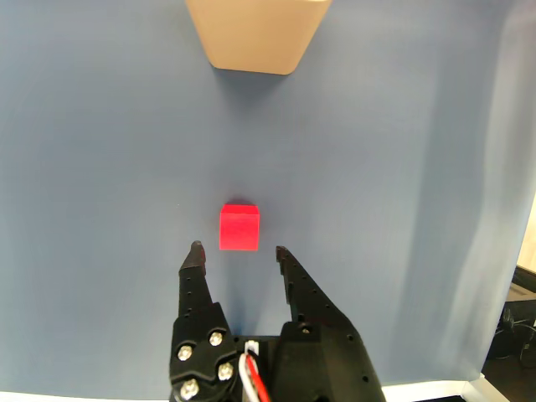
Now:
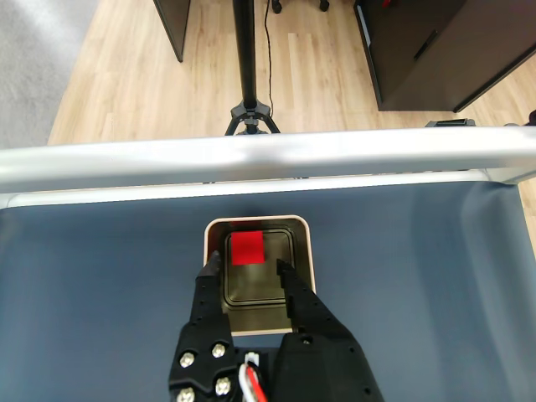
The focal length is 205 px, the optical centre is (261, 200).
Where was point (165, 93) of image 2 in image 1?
out of view
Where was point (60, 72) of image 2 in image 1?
out of view
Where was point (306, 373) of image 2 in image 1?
on the gripper
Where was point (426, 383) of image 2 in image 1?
[413, 191]
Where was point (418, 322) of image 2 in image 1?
[423, 129]
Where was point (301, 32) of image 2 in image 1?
out of view
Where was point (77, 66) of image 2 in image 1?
out of view
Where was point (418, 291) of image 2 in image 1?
[434, 95]
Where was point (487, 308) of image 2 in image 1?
[499, 129]
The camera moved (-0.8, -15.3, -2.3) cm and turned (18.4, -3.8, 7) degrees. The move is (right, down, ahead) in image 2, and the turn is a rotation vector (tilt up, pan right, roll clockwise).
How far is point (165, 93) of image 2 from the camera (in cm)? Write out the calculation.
Match in image 1: out of view, so can't triangulate
Depth by eye ≈ 93.6 cm
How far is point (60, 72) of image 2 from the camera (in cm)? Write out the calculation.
Match in image 1: out of view, so can't triangulate
Depth by eye ≈ 93.7 cm
